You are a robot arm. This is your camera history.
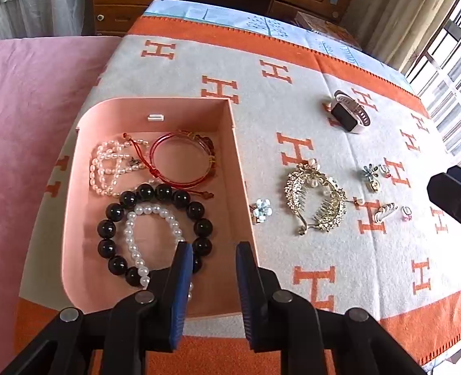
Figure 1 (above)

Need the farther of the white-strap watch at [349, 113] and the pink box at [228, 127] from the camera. white-strap watch
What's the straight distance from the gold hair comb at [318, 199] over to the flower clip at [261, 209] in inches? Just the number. 2.9
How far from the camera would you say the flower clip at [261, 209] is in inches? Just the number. 8.6
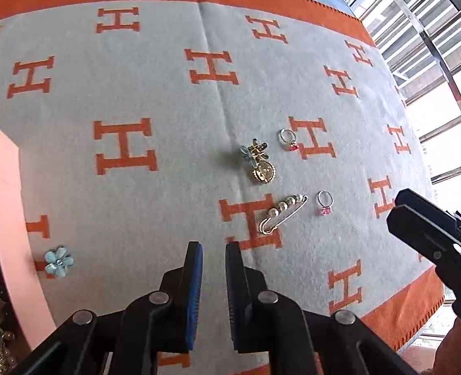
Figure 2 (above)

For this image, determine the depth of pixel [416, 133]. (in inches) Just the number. 12.9
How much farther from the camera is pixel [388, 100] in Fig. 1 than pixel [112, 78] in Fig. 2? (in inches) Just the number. 8.9
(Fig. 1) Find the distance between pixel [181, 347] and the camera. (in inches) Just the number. 6.3
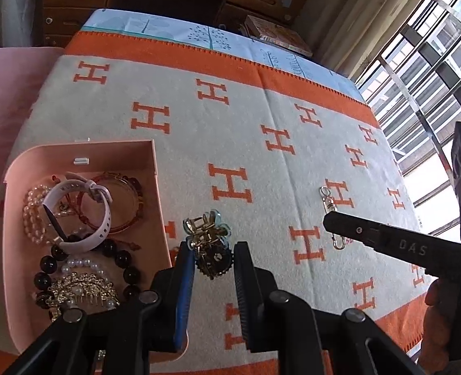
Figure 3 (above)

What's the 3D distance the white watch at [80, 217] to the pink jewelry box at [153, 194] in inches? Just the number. 2.7
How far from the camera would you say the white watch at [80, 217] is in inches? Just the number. 7.4
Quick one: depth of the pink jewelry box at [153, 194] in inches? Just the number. 7.8
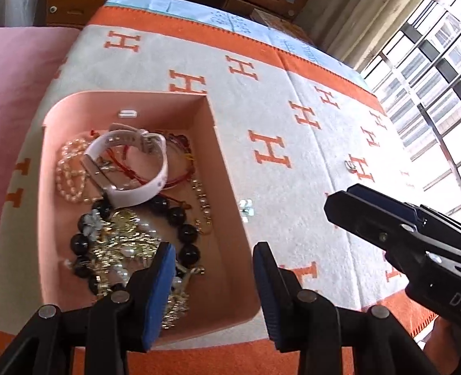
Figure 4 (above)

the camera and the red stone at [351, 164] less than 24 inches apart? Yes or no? Yes
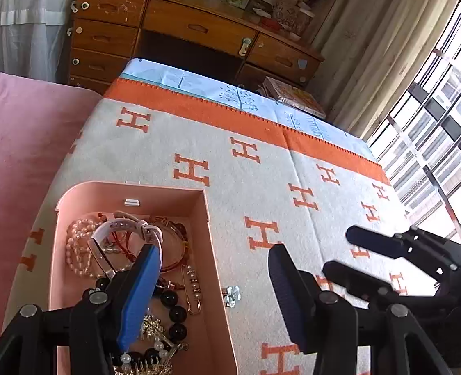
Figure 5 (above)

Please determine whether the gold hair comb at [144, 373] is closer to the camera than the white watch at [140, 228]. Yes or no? Yes
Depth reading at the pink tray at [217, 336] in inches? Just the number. 6.8
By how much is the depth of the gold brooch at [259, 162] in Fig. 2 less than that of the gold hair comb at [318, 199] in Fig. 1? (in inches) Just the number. 2.0
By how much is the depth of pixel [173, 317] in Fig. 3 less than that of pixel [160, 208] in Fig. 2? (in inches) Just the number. 3.9
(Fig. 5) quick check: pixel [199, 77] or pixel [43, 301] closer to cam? pixel [43, 301]
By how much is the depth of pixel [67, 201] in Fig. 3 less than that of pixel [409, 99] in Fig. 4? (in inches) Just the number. 20.9
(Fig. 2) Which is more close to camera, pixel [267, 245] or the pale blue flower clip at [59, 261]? pale blue flower clip at [59, 261]
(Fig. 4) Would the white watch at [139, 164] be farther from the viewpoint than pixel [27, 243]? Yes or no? Yes
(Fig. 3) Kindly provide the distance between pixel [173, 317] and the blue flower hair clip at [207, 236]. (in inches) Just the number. 2.2
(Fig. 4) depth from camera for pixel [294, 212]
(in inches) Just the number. 9.8
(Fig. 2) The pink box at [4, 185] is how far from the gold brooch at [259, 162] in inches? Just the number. 7.5
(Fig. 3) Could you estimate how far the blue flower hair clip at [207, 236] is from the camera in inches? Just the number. 4.9
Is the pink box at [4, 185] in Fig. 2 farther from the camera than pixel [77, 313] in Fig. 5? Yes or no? Yes
